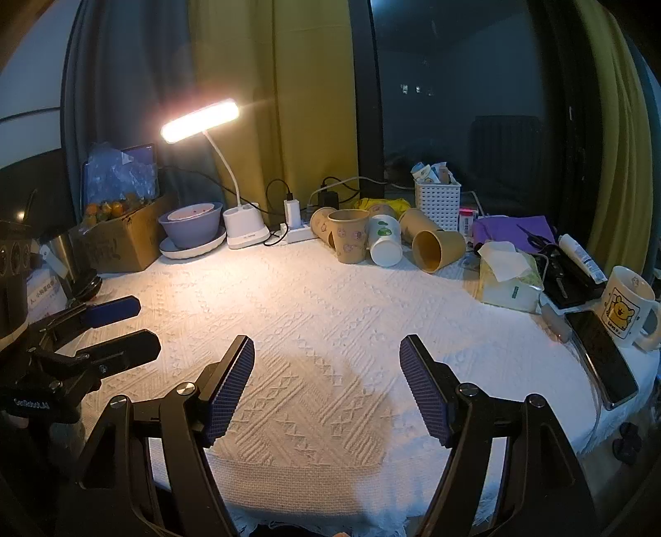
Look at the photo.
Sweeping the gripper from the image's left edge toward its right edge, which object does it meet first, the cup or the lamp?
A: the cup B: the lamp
B

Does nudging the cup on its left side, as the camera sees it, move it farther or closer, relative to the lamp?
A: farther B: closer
A

